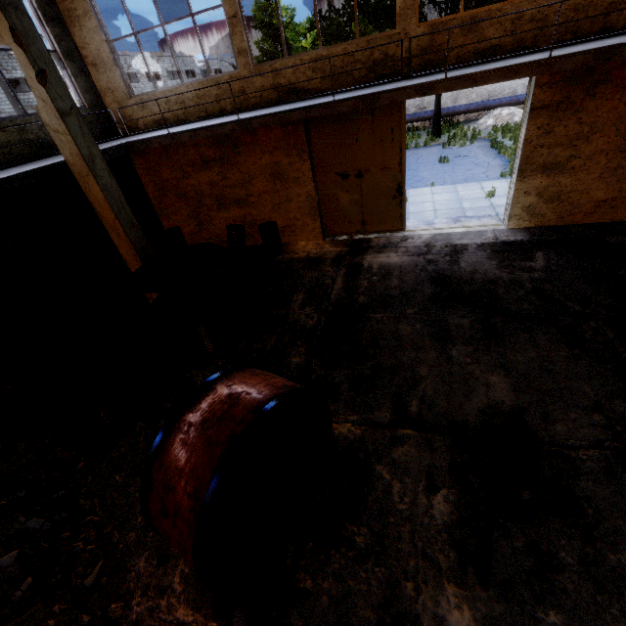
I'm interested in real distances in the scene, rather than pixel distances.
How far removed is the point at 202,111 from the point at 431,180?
10.8 m

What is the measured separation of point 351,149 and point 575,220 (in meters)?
6.54

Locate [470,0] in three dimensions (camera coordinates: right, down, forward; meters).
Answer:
(8.67, -17.15, 17.17)

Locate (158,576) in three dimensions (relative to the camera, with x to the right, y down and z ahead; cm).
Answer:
(-187, 320, 379)

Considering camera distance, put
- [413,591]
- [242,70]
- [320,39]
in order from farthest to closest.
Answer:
[242,70] > [320,39] > [413,591]

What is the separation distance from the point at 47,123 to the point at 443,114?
2694 centimetres

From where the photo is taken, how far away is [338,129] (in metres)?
8.92

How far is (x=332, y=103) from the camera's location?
6.20 meters

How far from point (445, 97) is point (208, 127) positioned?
26.4 meters

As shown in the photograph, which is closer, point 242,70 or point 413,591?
point 413,591

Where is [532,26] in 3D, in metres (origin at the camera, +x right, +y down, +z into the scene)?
(4.65, -6.06, 6.63)

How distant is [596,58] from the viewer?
506 centimetres

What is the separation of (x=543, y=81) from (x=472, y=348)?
21.2 feet

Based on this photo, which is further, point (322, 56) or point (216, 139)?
point (216, 139)

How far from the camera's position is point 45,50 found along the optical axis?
5395mm

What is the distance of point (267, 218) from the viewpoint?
10828mm

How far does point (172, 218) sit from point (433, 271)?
9.49 meters

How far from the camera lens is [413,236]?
9875 millimetres

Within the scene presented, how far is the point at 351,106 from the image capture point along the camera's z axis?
20.5ft

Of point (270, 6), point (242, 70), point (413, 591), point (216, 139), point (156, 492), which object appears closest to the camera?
point (156, 492)

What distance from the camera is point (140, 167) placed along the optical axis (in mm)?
10789

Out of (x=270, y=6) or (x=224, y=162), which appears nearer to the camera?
(x=224, y=162)

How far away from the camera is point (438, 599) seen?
3205 mm
